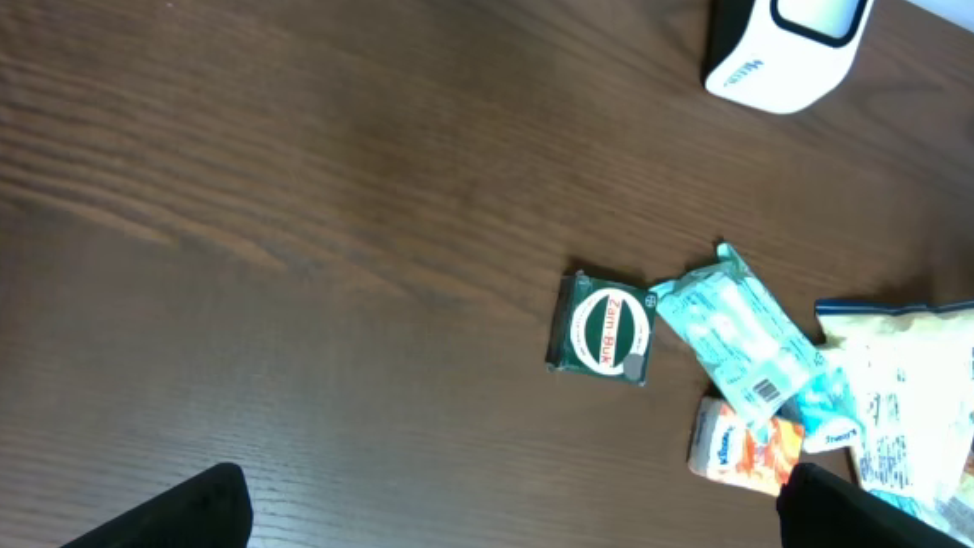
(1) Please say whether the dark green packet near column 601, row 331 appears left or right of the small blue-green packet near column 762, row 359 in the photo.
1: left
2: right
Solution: 1
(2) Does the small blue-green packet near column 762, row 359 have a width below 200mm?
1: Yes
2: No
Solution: 1
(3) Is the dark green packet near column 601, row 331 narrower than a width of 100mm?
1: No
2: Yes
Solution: 2
